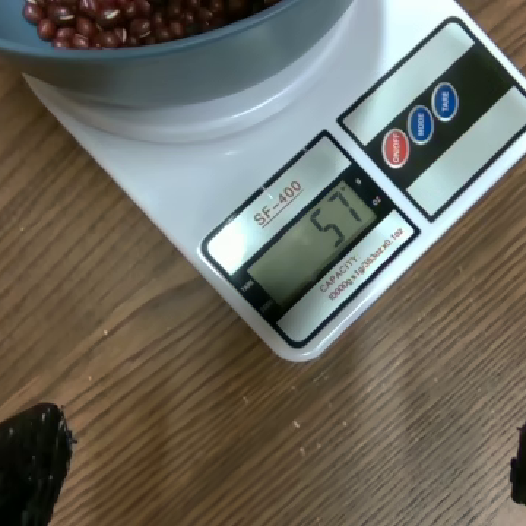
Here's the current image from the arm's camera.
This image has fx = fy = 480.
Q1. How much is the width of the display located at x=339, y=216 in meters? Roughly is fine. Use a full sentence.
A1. A gripper closing on the display located at x=339, y=216 needs an opening of about 0.02 m.

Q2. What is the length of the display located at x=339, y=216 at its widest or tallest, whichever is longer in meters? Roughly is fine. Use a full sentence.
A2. At full length, the display located at x=339, y=216 measures close to 0.05 m.

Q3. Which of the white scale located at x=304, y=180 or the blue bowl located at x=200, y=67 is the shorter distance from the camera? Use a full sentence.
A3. Of the white scale located at x=304, y=180 and the blue bowl located at x=200, y=67, nearest the camera position is the blue bowl.

